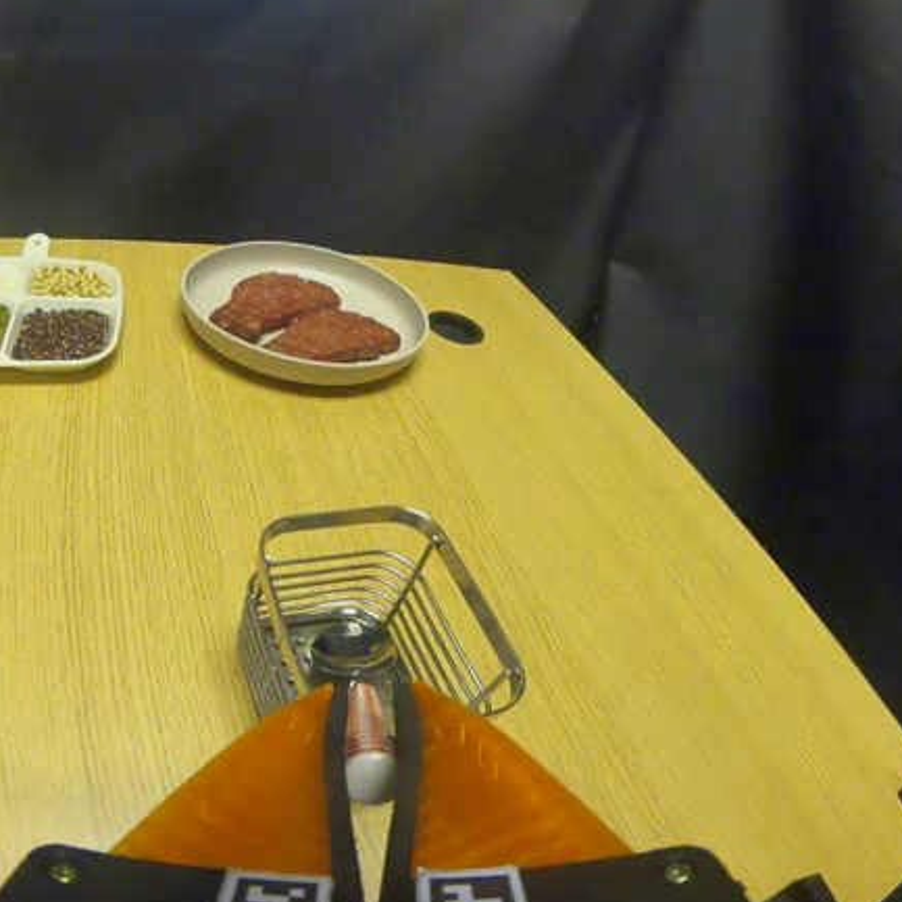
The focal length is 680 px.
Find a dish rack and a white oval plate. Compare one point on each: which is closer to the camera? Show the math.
Dish rack: pixel (351, 611), depth ≈ 29.6 cm
White oval plate: pixel (369, 292), depth ≈ 58.5 cm
Depths: 29.6 < 58.5
Closer: dish rack
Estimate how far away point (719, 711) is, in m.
0.325
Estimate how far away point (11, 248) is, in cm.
52.4
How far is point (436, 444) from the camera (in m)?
0.469
